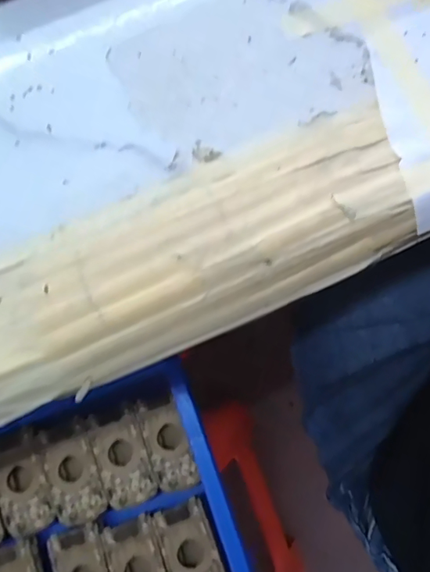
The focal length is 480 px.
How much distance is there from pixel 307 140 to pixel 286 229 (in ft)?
0.161

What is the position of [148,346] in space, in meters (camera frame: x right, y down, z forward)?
(-0.030, 0.029, 0.254)

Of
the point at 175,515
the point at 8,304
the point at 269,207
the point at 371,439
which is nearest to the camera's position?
the point at 269,207

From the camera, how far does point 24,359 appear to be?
0.252 meters

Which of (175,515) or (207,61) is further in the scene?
(175,515)

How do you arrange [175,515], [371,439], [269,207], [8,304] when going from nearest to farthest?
[269,207], [8,304], [371,439], [175,515]

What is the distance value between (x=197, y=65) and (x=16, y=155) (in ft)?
0.350

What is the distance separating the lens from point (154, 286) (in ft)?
0.791

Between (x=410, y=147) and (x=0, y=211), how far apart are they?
0.696 ft

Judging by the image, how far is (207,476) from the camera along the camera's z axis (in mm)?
458

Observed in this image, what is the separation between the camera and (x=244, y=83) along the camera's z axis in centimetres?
25.3

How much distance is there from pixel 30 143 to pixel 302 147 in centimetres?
14.3

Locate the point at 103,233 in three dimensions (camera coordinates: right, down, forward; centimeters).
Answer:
(-5.2, -2.7, 25.2)

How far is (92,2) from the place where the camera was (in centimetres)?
27.7

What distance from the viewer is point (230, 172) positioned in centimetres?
24.3

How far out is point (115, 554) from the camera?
1.656 ft

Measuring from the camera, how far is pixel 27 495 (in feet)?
1.749

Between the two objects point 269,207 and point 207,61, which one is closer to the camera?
point 269,207

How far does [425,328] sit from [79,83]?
28.4cm

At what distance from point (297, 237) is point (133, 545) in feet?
1.315

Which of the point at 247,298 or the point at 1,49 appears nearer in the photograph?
the point at 247,298

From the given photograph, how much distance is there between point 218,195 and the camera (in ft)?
0.786

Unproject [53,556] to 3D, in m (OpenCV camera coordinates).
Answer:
(-0.146, 0.257, 0.519)
